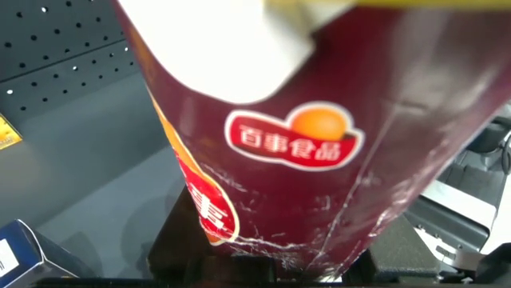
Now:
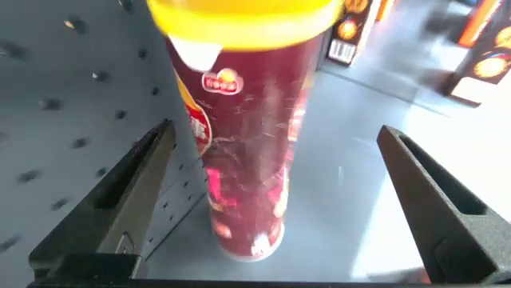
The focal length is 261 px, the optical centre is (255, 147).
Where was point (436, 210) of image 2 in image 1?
on the gripper
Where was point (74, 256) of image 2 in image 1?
on the gripper
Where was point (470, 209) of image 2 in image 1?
on the gripper
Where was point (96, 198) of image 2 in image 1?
on the gripper
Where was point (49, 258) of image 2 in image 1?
on the gripper
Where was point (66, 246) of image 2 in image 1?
on the gripper
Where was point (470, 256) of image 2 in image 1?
on the gripper
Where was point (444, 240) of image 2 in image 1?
on the gripper
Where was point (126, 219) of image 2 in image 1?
on the gripper
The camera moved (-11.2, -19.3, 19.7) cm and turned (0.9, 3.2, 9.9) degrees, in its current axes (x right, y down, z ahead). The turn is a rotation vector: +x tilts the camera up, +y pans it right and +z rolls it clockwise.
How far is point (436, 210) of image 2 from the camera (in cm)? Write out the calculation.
Same point in image 1: it moves with the camera, so can't triangulate
Depth by eye ≈ 8.3 cm
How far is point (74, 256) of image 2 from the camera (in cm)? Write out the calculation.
Same point in image 1: it moves with the camera, so can't triangulate
Depth by eye ≈ 6.4 cm
